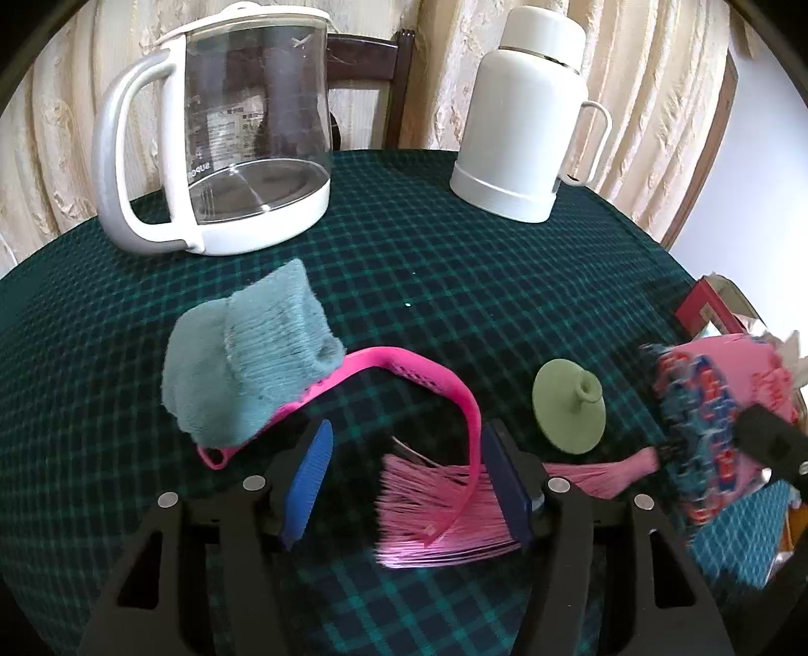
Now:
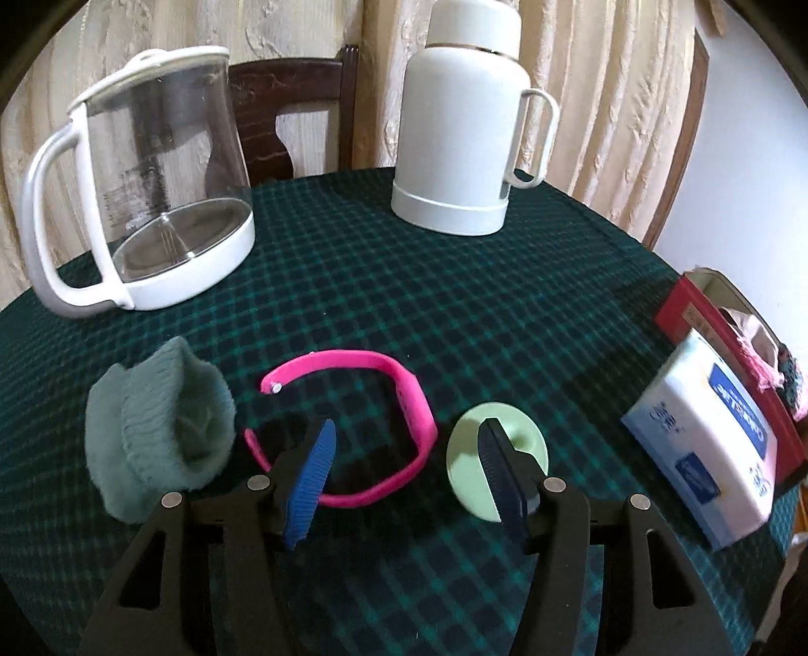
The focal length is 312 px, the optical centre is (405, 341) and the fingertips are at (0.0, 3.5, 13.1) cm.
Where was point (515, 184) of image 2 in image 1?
[565, 182]
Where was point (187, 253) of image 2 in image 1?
[261, 205]
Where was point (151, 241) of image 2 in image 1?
[222, 189]
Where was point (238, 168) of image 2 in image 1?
[322, 131]
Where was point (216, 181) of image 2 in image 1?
[298, 141]
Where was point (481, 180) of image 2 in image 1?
[539, 174]
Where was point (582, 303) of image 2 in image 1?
[619, 291]
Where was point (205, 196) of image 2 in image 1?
[281, 154]
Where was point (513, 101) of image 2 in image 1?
[574, 109]
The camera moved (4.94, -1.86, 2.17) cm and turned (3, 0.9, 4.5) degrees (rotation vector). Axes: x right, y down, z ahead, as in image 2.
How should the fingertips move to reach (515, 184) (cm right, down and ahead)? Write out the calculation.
Same point in image 1: (565, 182)
Lens distortion: too large to triangulate
Depth by eye ≈ 25.3 cm
Right of the camera ≈ 10.3 cm
Down from the camera ≈ -14.7 cm
From the fingertips = (right, down, depth) − fingertips = (10.3, -14.7, 25.3) − (0.0, 3.5, 13.1) = (10.3, -18.2, 12.2) cm
Would closing now pinch that exact spot? no
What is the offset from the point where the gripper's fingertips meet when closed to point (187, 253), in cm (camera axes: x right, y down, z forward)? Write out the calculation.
Same point in image 1: (261, 205)
Lens distortion: too large to triangulate
Depth by eye ≈ 17.6 cm
Right of the camera ≈ -15.5 cm
Down from the camera ≈ -6.3 cm
From the fingertips = (right, down, depth) − fingertips = (-15.5, -6.3, 17.6) − (0.0, 3.5, 13.1) = (-15.5, -9.8, 4.5) cm
Would closing now pinch that exact spot? no
